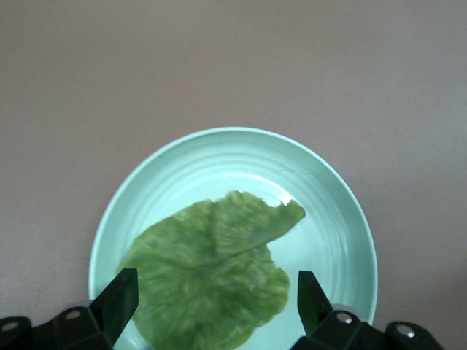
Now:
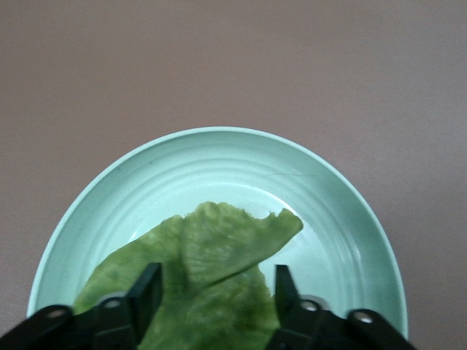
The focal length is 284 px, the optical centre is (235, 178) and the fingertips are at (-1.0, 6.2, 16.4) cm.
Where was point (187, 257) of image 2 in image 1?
[217, 233]
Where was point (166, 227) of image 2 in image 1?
[197, 208]
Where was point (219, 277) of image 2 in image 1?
[240, 250]
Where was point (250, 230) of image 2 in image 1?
[266, 215]
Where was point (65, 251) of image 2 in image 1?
[114, 222]
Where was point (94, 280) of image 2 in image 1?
[137, 246]
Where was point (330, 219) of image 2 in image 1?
[325, 210]
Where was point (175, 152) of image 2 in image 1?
[205, 145]
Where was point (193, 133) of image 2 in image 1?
[222, 131]
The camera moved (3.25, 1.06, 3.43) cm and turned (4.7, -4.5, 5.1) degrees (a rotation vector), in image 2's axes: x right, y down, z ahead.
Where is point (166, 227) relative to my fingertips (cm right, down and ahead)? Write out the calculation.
Same point in image 1: (197, 208)
Lens distortion: small
With the camera's turn undone = (197, 208) rotated by (-4.7, 4.5, -5.1) degrees = (223, 234)
Parallax in x = 223 - 166 = 57 px
Pixels from centre = 223 - 235 = -12 px
Depth = (focal length · move right - pixels from centre · move ahead) / parallax = (284 · 3.25 - (-12) · 3.43) / 57 = (923 - (-41.16)) / 57 = 964.16 / 57 = 16.9 cm
Right of the camera = (x - centre x) · depth / focal length = (166 - 235) · 16.9 / 284 = -4.1 cm
Down from the camera = (y - centre y) · depth / focal length = (227 - 178) · 16.9 / 284 = 2.9 cm
Offset = (right, down, depth) - fingertips = (-4.1, 2.9, 16.9) - (-1.0, 6.2, 16.4) = (-3.1, -3.3, 0.5) cm
Between the fingers? no
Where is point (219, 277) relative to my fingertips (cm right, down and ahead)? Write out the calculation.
Same point in image 1: (240, 250)
Lens distortion: small
With the camera's turn undone = (240, 250) rotated by (-4.7, 4.5, -5.1) degrees = (270, 274)
Parallax in x = 270 - 219 = 51 px
Pixels from centre = 270 - 235 = 35 px
Depth = (focal length · move right - pixels from centre · move ahead) / parallax = (284 · 3.25 - 35 · 3.43) / 51 = (923 - 120.05) / 51 = 802.95 / 51 = 15.7 cm
Right of the camera = (x - centre x) · depth / focal length = (219 - 235) · 15.7 / 284 = -0.9 cm
Down from the camera = (y - centre y) · depth / focal length = (277 - 178) · 15.7 / 284 = 5.5 cm
Offset = (right, down, depth) - fingertips = (-0.9, 5.5, 15.7) - (-1.0, 6.2, 16.4) = (0.1, -0.7, -0.7) cm
Between the fingers? yes
